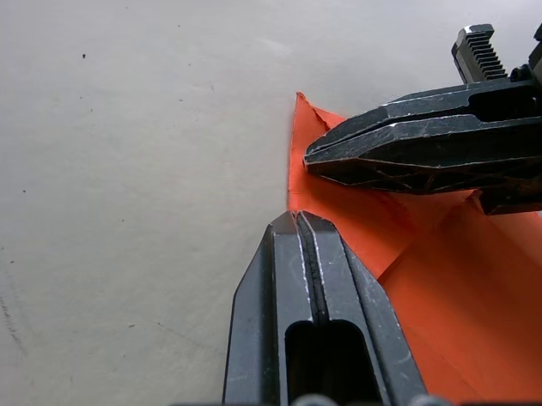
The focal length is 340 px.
Camera distance of point (497, 83), in cm? Tell me briefly. -> Somewhere near 10.6 cm.
In this picture, how far from the camera is point (347, 63), in cm? Tell me briefly. -> I'd say 17.5 cm.
Which one is more distant from the lens: point (373, 204) or point (483, 385)? Tell me briefly. -> Point (373, 204) is the farther one.
Tell me how far into the scene point (176, 350) sits, measured from the camera. [cm] Tell me briefly. -> About 8.3 cm from the camera.
Could you estimate how far point (213, 157) is from the camera, in cm? Tell me briefly. -> About 11.6 cm from the camera.
Please report the distance between the lens and point (135, 178). [cm] Tell me briefly. -> Somewhere near 10.3 cm.
